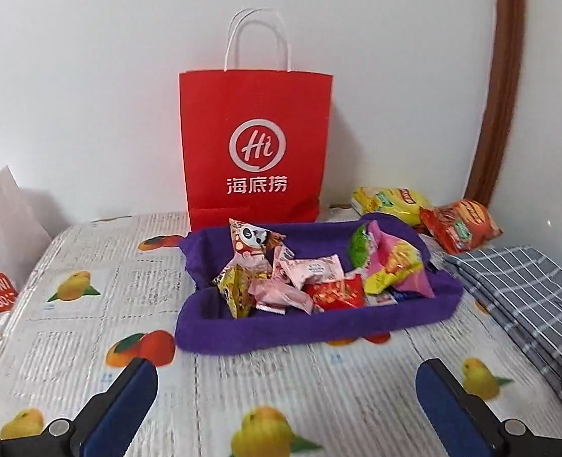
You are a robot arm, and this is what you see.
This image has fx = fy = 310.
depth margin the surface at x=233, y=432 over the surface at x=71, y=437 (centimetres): 17
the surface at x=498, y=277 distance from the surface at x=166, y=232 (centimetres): 56
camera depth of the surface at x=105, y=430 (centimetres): 6
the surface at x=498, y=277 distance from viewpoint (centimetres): 40
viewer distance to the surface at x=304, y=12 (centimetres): 47
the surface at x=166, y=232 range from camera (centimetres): 53
